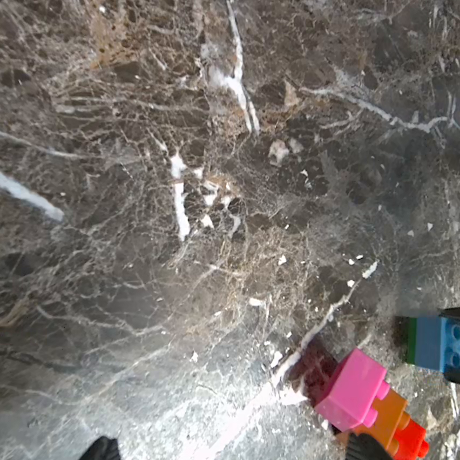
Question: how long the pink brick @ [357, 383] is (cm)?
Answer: close to 3.9 centimetres

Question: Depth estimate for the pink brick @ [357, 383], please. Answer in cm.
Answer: Maybe 18.9 centimetres.

